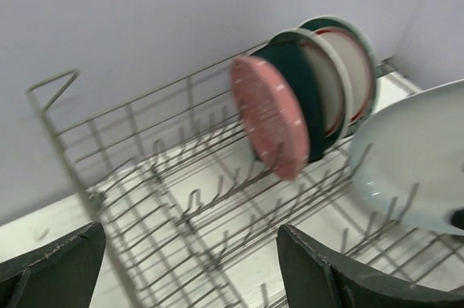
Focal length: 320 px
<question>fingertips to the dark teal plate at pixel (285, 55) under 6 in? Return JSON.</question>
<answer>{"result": false}</answer>
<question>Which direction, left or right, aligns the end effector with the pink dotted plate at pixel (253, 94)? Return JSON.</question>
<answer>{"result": "right"}</answer>
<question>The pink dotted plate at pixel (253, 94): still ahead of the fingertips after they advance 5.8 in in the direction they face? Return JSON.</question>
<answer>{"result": true}</answer>
